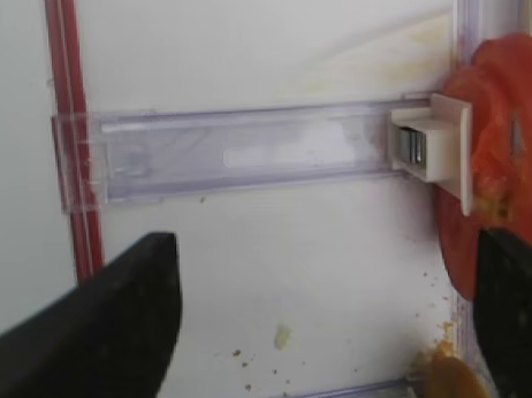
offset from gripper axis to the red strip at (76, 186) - 99 mm left, 30 mm down
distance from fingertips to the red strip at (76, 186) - 145 mm
